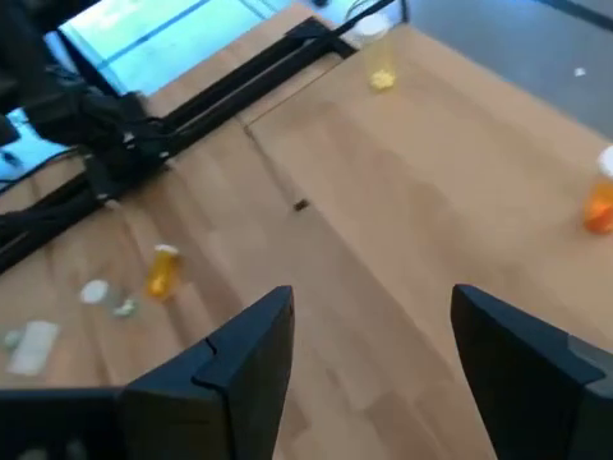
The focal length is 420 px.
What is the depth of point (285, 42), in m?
0.68
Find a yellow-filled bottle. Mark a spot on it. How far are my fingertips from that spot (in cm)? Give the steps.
Where the fingertips would meet: at (379, 301), depth ≈ 10.9 cm
Yellow-filled bottle: at (166, 261), depth ≈ 51.8 cm
Forward = object depth − fingertip depth = 51.8 − 10.9 = 40.9 cm
Right of the fingertips ≈ -22.8 cm
Down from the fingertips ≈ 2.0 cm
Distance = √(forward² + right² + down²) = √(40.9² + (-22.8)² + 2.0²) = 46.9 cm
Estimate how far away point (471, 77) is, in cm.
35.9
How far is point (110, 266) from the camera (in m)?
0.56
